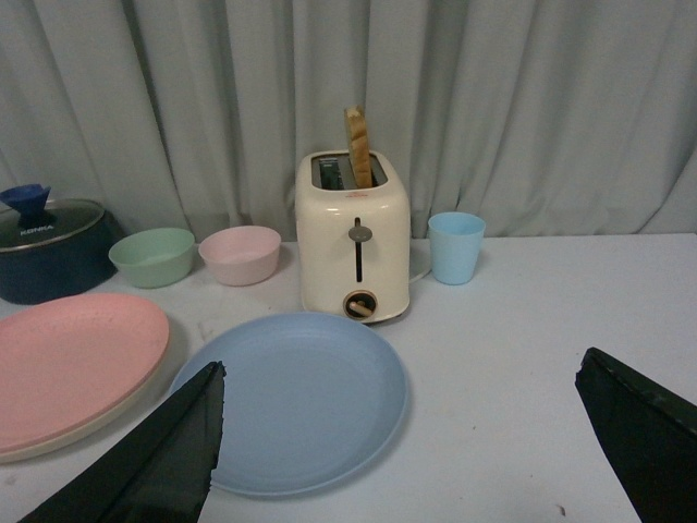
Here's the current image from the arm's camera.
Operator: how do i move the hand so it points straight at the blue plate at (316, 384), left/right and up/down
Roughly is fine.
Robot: 0.04m to the left / 0.26m down
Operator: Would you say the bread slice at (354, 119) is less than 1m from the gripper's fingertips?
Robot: yes
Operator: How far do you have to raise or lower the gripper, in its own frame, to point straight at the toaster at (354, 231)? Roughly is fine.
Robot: 0.12m down
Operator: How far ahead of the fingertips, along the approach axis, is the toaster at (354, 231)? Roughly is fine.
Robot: 0.33m
